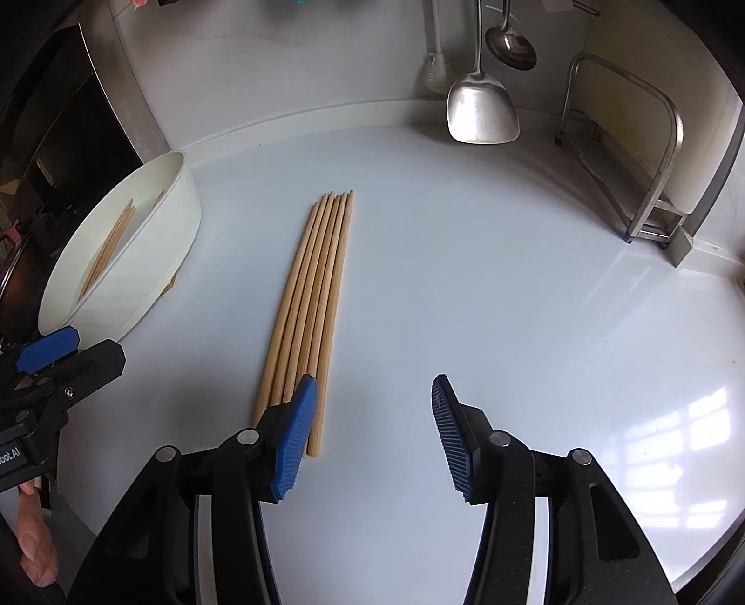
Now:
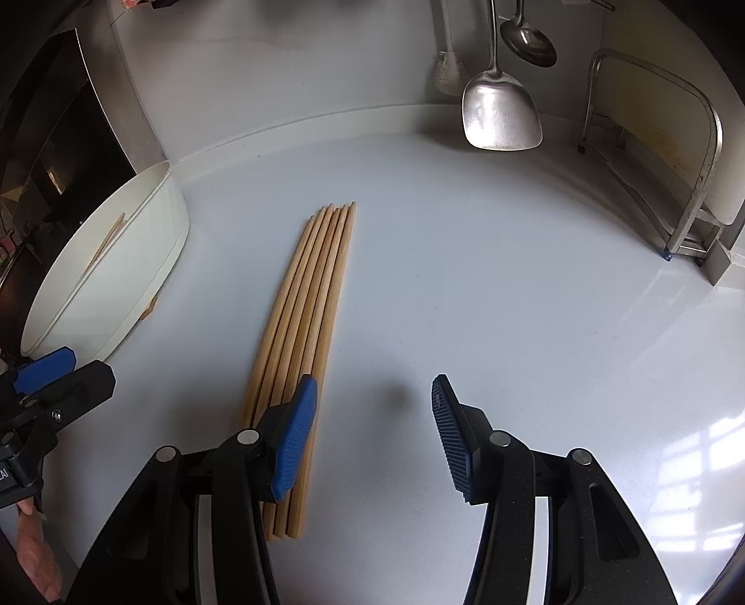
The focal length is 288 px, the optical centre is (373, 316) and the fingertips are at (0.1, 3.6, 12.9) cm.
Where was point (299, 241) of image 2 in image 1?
[305, 228]
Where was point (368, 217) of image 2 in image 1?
[365, 206]
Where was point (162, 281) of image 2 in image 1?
[179, 264]
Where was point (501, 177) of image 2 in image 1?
[483, 169]
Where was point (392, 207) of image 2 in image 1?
[385, 196]
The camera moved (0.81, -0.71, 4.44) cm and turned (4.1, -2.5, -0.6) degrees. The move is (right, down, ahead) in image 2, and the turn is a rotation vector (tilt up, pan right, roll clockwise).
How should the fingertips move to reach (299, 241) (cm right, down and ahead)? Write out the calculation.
Same point in image 1: (305, 228)
Lens distortion: small
With the camera's turn undone = (305, 228) rotated by (-4.1, 2.5, 0.6) degrees = (320, 250)
Disparity in x = 320 - 299 = 21 px
Pixels from centre = 320 - 373 = -53 px
Depth = (focal length * move right - pixels from centre * move ahead) / disparity = (288 * 0.81 - (-53) * 4.44) / 21 = (233.28 - (-235.32)) / 21 = 468.6 / 21 = 22.3 cm
Right of the camera ≈ -6.0 cm
Down from the camera ≈ -6.1 cm
From the fingertips = (right, down, depth) - fingertips = (-6.0, -6.1, 22.3) - (0.1, 3.6, 12.9) = (-6.1, -9.7, 9.4) cm
Between the fingers? no
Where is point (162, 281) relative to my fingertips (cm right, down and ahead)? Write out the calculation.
Same point in image 1: (179, 264)
Lens distortion: too large to triangulate
Depth ≈ 21.4 cm
Right of the camera ≈ -19.7 cm
Down from the camera ≈ -3.3 cm
From the fingertips = (right, down, depth) - fingertips = (-19.7, -3.3, 21.4) - (0.1, 3.6, 12.9) = (-19.8, -6.9, 8.5) cm
Between the fingers? no
